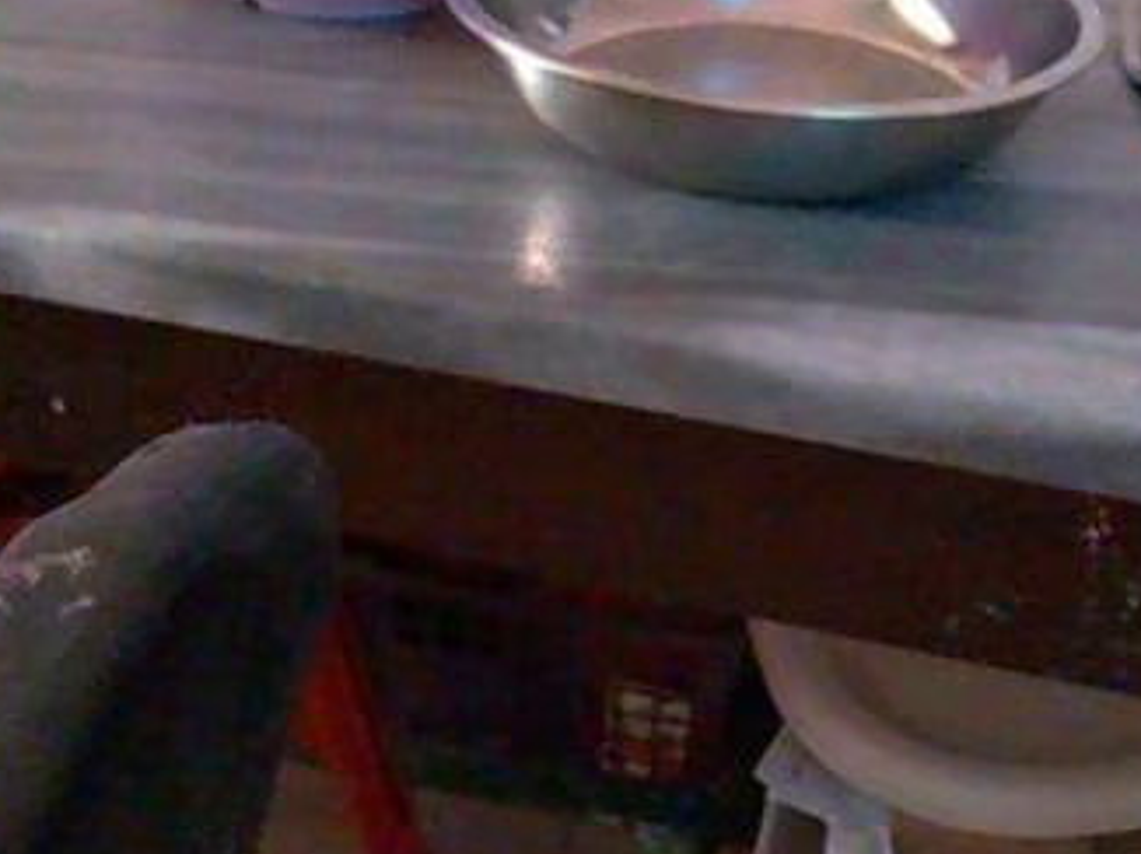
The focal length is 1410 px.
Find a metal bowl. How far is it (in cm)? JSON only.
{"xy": [729, 47], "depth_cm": 33.8}
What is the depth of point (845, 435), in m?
0.25
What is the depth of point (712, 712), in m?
0.96
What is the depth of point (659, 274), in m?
0.26
